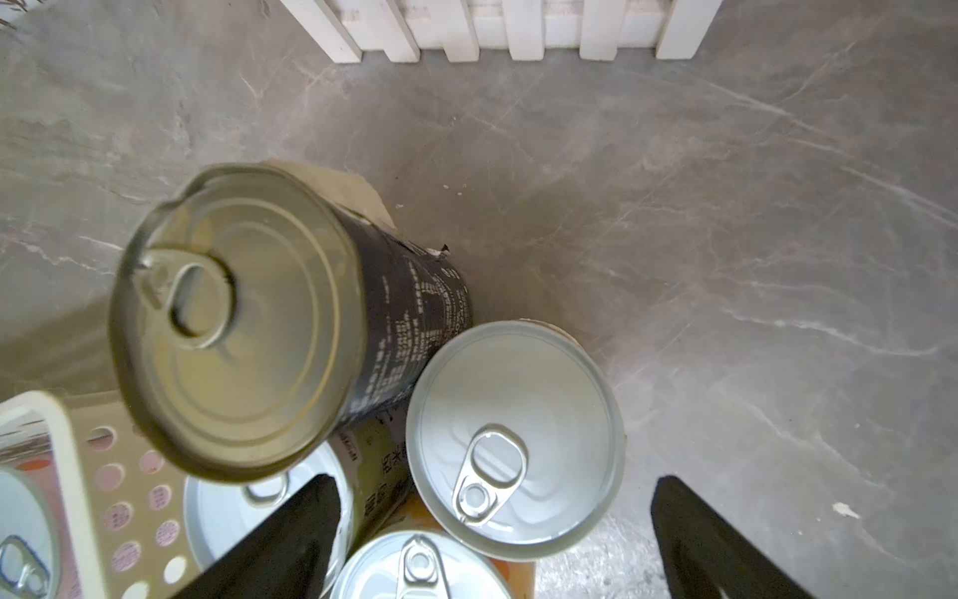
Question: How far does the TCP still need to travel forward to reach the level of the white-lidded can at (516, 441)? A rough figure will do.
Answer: 2 cm

